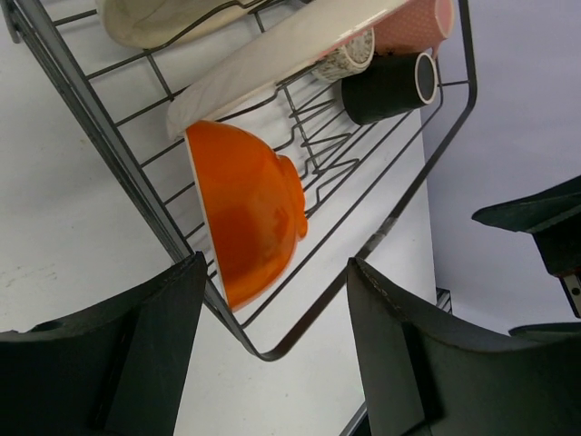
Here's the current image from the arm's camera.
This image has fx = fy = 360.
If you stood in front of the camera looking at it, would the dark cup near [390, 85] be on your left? yes
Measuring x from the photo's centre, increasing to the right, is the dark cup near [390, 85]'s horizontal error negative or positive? positive
